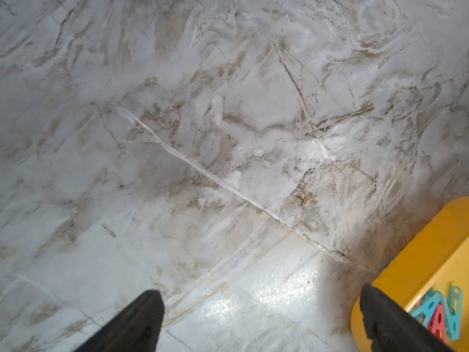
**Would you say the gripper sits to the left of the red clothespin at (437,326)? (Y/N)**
Y

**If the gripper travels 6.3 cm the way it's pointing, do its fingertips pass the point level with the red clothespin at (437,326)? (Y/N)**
N

